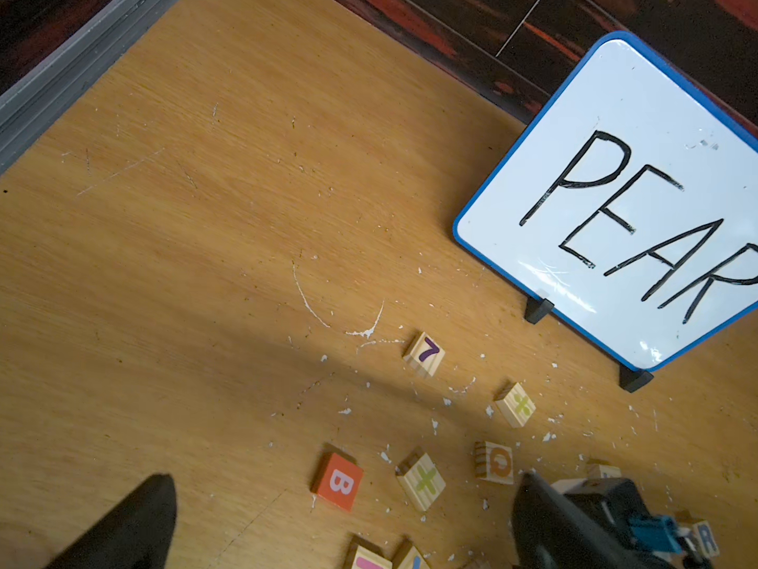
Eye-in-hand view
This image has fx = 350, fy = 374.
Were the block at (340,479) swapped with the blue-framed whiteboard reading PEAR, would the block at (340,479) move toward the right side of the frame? yes
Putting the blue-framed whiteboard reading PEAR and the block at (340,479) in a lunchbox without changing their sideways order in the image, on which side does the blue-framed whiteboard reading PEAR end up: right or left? right
